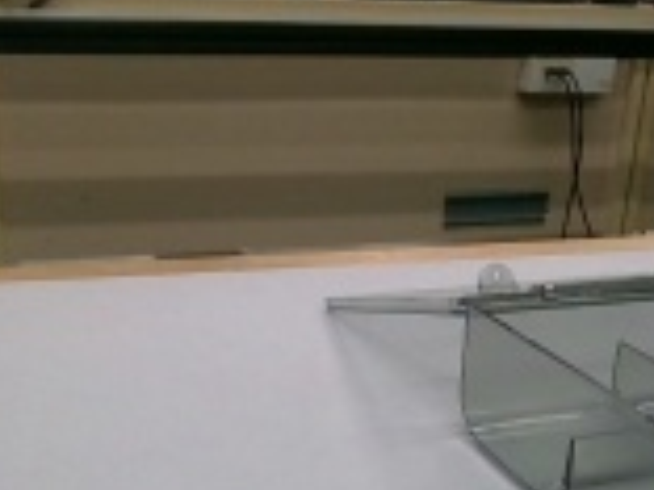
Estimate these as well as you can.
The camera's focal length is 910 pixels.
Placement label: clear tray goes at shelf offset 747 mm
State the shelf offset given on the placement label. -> 747 mm
What distance is the spot at pixel (375, 102) from the camera at in centimetres? -> about 150.0cm
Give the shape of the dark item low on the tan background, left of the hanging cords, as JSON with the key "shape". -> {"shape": "rectangular"}
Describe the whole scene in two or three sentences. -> A clear plastic container with dividers or tabs sits at the lower right on a white surface with a wood-coloured edge. Behind it is a tan wall or panel with horizontal bands of shade, a pale outlet box with dark cords hanging from it, and a dark rectangular item. A dark horizontal bar crosses the top of the view.
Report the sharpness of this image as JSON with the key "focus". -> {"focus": "blurry"}
In terms of distance from the camera, does the spot at pixel (14, 366) exceed the box @ (651, 437)? Yes or no? -> yes
